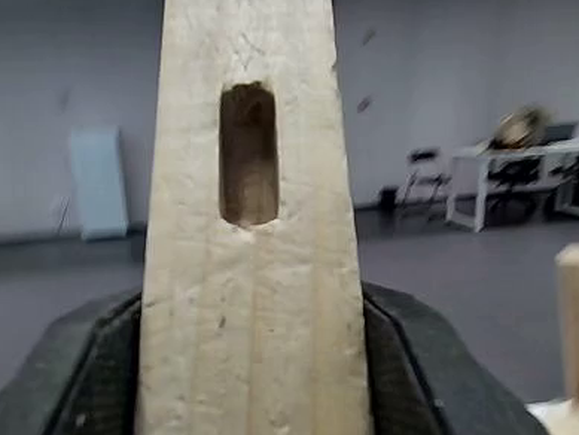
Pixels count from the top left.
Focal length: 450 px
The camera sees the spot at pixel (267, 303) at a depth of 7.8 cm.
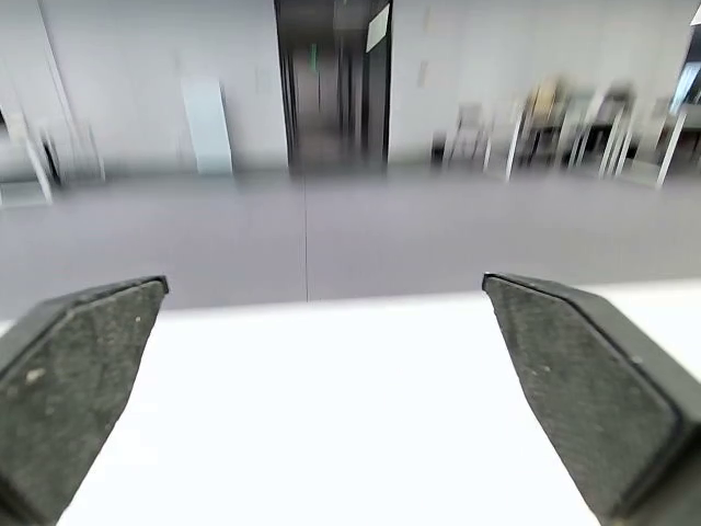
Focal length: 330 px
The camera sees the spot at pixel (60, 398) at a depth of 6.1 cm.
